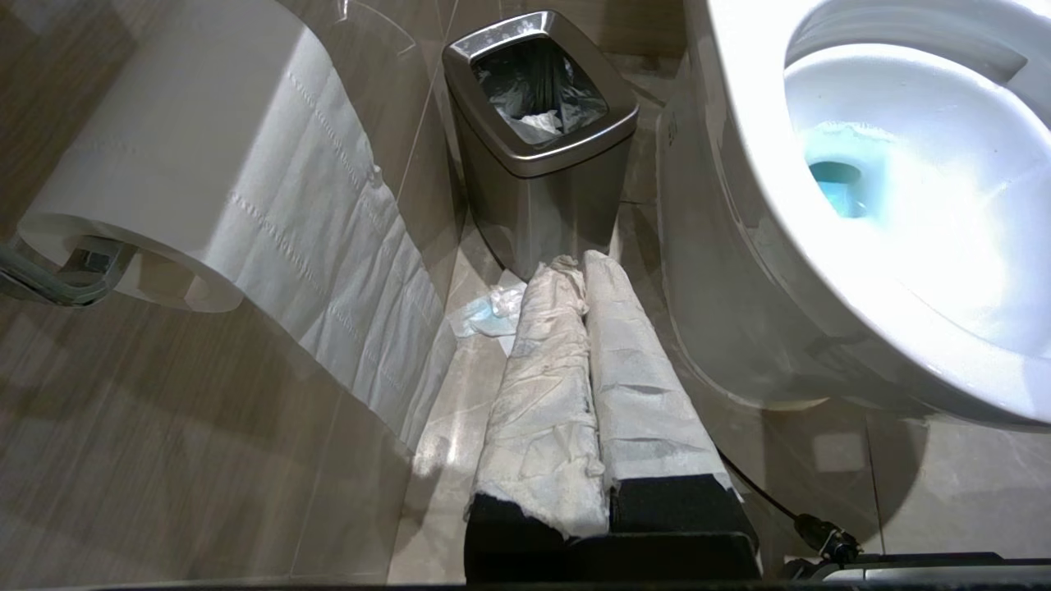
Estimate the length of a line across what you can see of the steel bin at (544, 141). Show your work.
True size ≈ 23.2 cm
Edges: (462, 162), (637, 118)
Size in pixels = √((637 − 462)² + (162 − 118)²) = 180 px
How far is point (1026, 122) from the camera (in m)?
0.509
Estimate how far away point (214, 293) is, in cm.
18.6
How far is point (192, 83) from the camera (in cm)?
18.2
